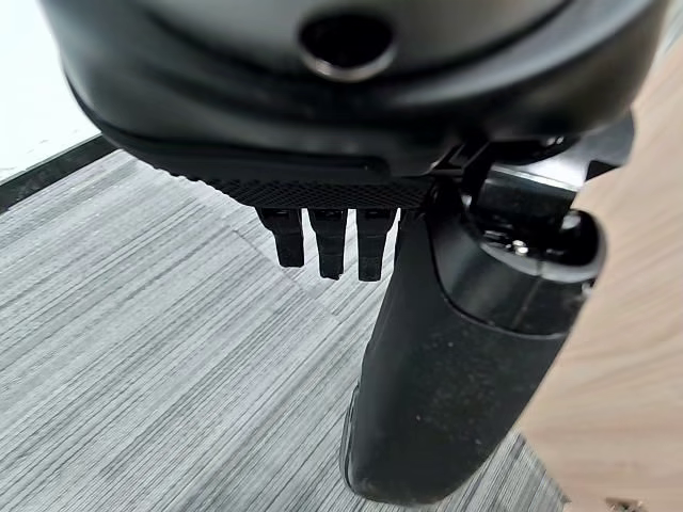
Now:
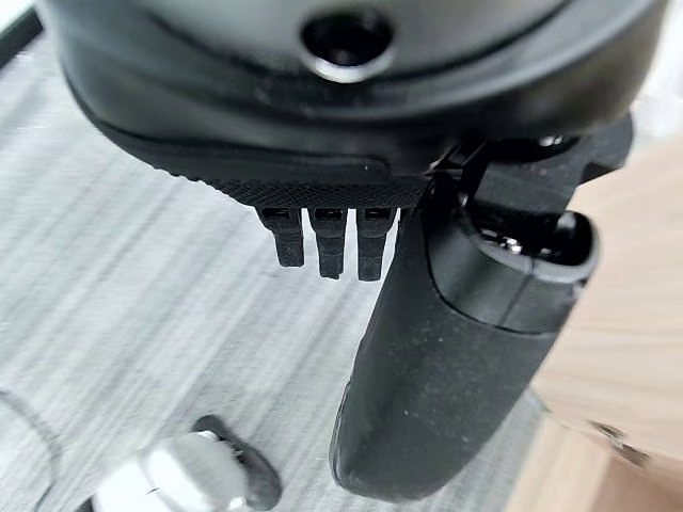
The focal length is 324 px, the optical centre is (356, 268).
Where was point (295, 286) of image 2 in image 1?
[298, 334]
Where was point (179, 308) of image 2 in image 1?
[189, 339]
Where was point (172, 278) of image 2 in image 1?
[190, 311]
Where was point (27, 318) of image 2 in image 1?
[56, 327]
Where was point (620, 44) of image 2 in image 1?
on the gripper
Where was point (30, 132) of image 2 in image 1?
[119, 189]
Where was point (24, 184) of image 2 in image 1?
[99, 223]
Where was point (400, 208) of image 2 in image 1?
on the gripper
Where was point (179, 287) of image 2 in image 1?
[195, 319]
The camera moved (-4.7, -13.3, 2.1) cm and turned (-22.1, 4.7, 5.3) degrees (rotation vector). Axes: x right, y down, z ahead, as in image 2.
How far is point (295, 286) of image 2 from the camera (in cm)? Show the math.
Match in image 1: (298, 334)
Lens distortion: small
Without the rotation = (298, 334) rotated by (22.1, -4.7, -5.3) degrees = (271, 214)
Parallax in y = 214 - 286 = -72 px
Pixels from centre = 214 - 268 = -54 px
Depth = (focal length × move down - pixels from centre × move ahead) / parallax = (324 × (-13.3) - (-54) × 2.1) / (-72) = (-4309.2 - (-113.4)) / (-72) = -4195.8 / (-72) = 58.3 cm
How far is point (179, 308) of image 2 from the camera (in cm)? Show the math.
Match in image 1: (189, 339)
Lens distortion: small
Without the rotation = (189, 339) rotated by (22.1, -4.7, -5.3) degrees = (159, 230)
Parallax in y = 230 - 308 = -78 px
Pixels from centre = 230 - 268 = -38 px
Depth = (focal length × move down - pixels from centre × move ahead) / parallax = (324 × (-13.3) - (-38) × 2.1) / (-78) = (-4309.2 - (-79.8)) / (-78) = -4229.4 / (-78) = 54.2 cm
